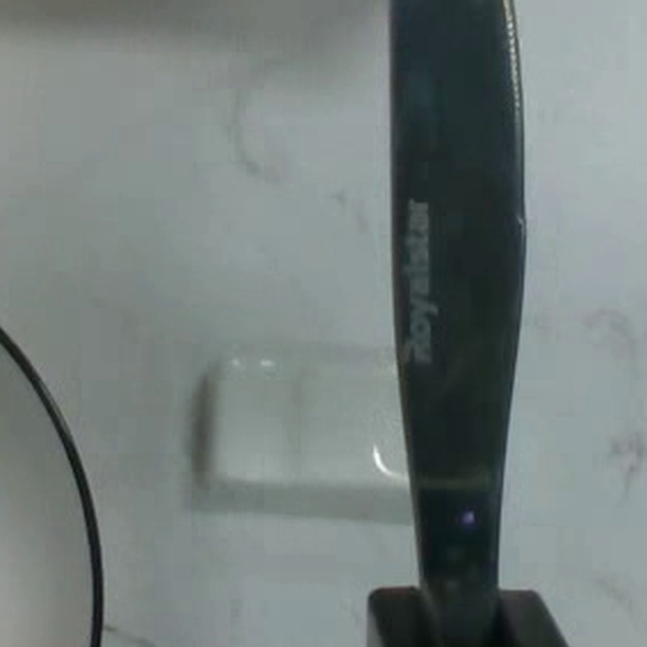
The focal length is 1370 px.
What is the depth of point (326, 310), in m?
0.333
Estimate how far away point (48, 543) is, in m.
0.319
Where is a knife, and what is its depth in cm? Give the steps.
Position in the image: (459, 224)
Opposite edges: (395, 247), (522, 246)
Size in the image = √((522 - 395)² + (247 - 246)²) = 127 px
Physical size ≈ 1.5 cm
Depth = focal length × physical size / size in the image = 1370 × 1.5 / 127 = 16.2 cm
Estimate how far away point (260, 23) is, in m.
0.343
